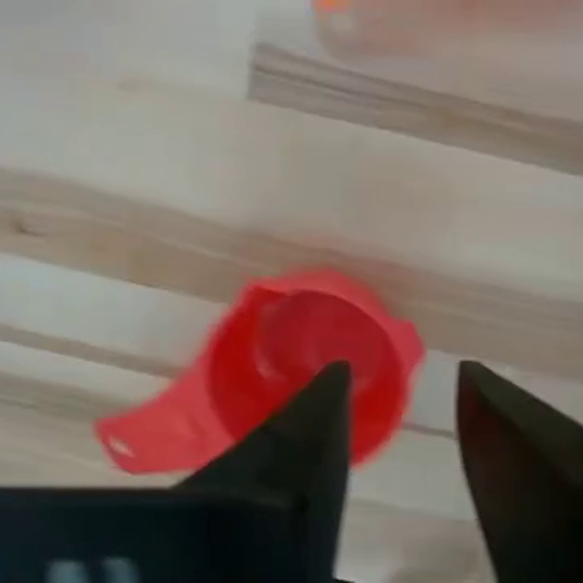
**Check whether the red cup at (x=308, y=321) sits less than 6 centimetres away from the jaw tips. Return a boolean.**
false

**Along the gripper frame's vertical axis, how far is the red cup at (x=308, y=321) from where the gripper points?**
3.7 centimetres down

